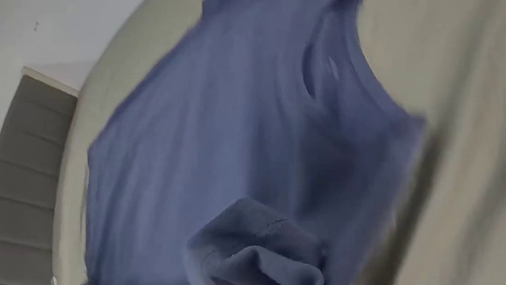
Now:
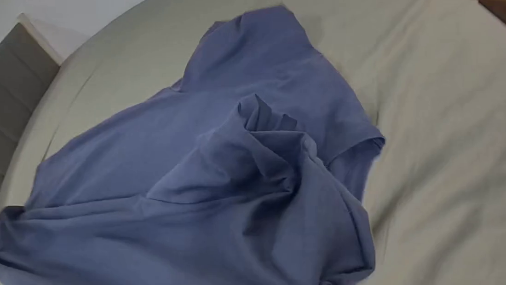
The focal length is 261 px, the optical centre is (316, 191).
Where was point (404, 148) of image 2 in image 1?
[391, 23]
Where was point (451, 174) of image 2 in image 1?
[440, 31]
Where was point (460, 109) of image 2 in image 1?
out of view
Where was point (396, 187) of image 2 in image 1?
[393, 53]
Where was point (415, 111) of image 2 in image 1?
out of view
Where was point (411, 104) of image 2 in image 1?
out of view
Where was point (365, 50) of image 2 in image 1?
out of view
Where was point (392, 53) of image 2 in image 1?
out of view
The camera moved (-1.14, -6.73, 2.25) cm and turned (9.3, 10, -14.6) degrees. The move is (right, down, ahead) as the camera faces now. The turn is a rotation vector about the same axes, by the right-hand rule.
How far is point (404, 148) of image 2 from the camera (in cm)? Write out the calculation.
Match in image 1: (391, 23)
Lens distortion: too large to triangulate
Estimated depth ≈ 22.0 cm
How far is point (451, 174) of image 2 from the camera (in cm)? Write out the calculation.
Match in image 1: (440, 31)
Lens distortion: too large to triangulate
Estimated depth ≈ 20.2 cm
